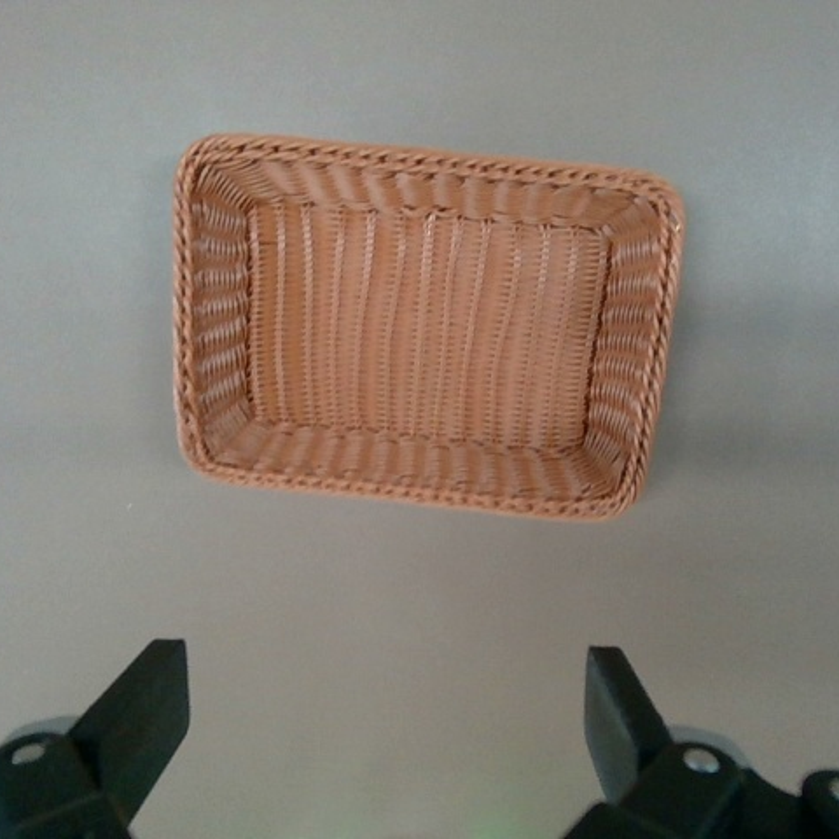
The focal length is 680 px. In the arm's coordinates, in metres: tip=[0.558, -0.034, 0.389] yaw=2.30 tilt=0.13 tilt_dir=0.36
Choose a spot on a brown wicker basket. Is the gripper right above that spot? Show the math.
Brown wicker basket: at (409, 492)
Where the gripper would land: (441, 402)
Offset right in the image: about -0.022 m
Offset up in the image: about -0.058 m
Image right, in the arm's axes = (cos(yaw), sin(yaw)) = (cos(2.30), sin(2.30)) = (-0.666, 0.746)
Image up, in the arm's axes = (-sin(yaw), cos(yaw)) = (-0.746, -0.666)
Move = offset right * image right + offset up * image up = -0.022 * (-0.666, 0.746) + (-0.058) * (-0.746, -0.666) = (0.058, 0.022) m
New position = tip + move = (0.558, -0.034) + (0.058, 0.022) = (0.616, -0.012) m
Length of the move = sqrt(0.058^2 + 0.022^2) = 0.062 m
Lined up (within 0.02 m)? 0.062 >= 0.02, so no
